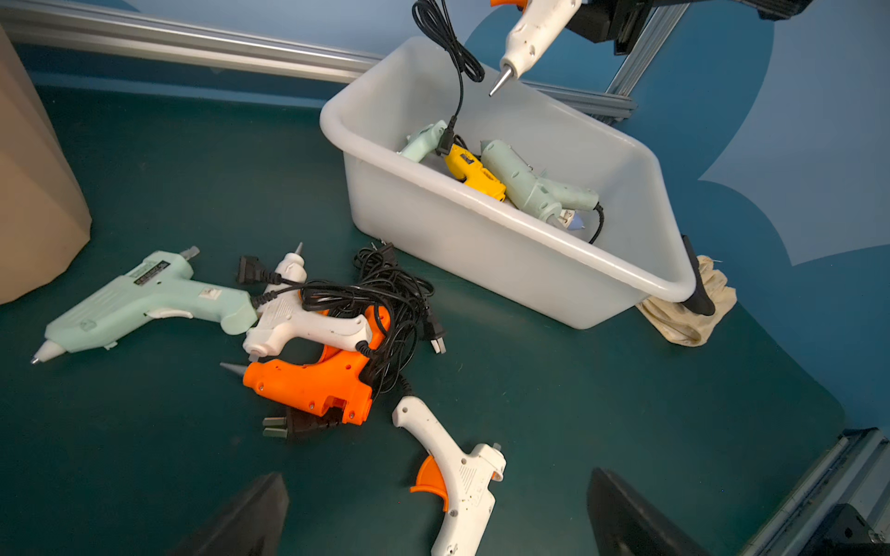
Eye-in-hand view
1. If the image is turned a quarter turn counterclockwise, does the white glue gun near x=455, y=473 end up lower or higher than the orange gun near x=320, y=387?
Higher.
2. Reading the scene right to left like a line of text, which comes first, the white glue gun near x=455, y=473 or the orange gun near x=320, y=387?
The white glue gun.
